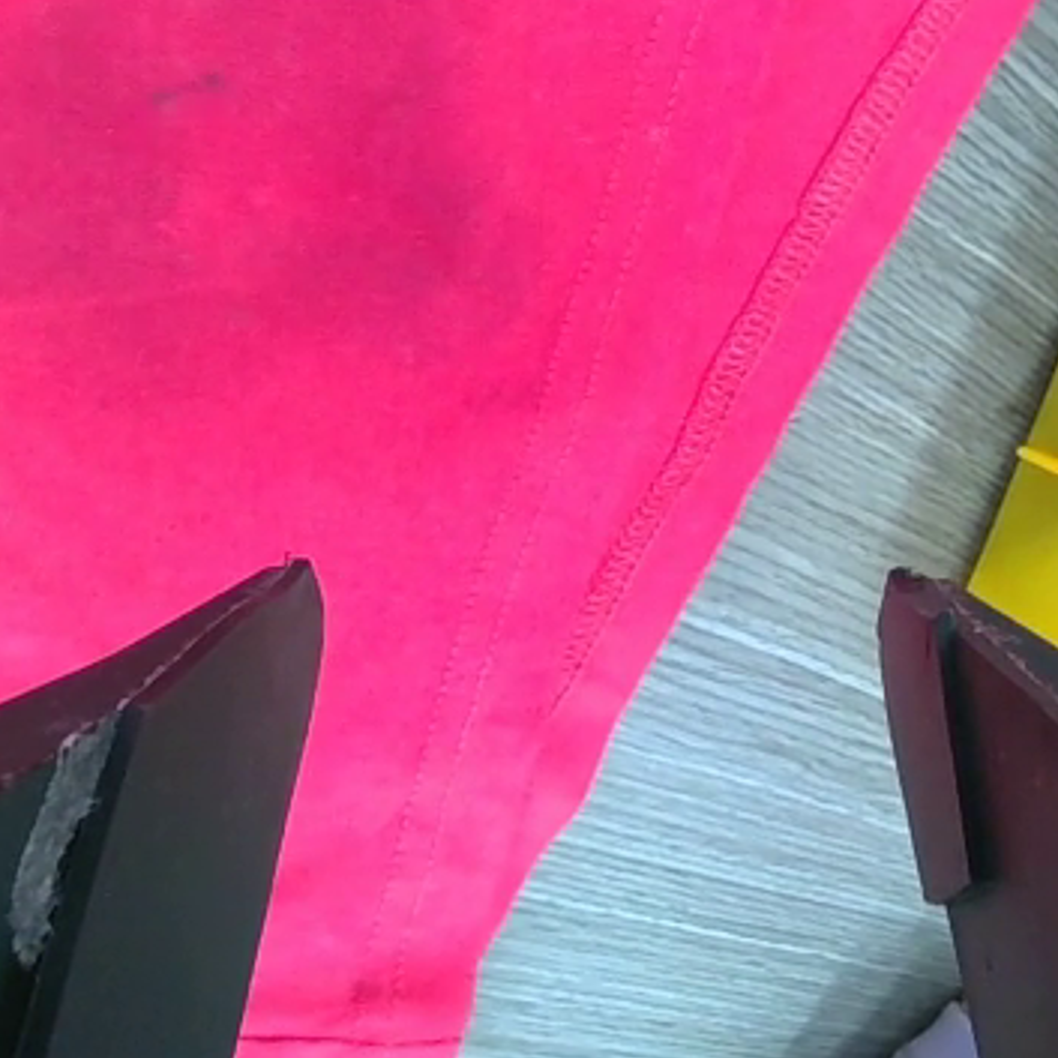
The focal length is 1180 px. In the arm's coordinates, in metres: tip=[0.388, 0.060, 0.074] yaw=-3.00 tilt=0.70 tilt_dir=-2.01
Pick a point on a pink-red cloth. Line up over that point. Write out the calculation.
Pink-red cloth: at (370, 157)
Going straight down, the gripper lands at: (465, 470)
Offset right in the image ≈ -0.015 m
Offset up in the image ≈ 0.052 m
Image right, in the arm's axes = (cos(yaw), sin(yaw)) = (cos(-3.00), sin(-3.00)) = (-0.990, -0.141)
Image up, in the arm's axes = (-sin(yaw), cos(yaw)) = (0.141, -0.990)
Move = offset right × image right + offset up × image up = -0.015 × (-0.990, -0.141) + 0.052 × (0.141, -0.990) = (0.022, -0.049) m
Goal = tip + move = (0.388, 0.060) + (0.022, -0.049) = (0.410, 0.011) m
Distance to move = √(0.022² + (-0.049)²) = 0.054 m
Lined up before the move (within 0.02 m)? 0.054 ≥ 0.02, so no
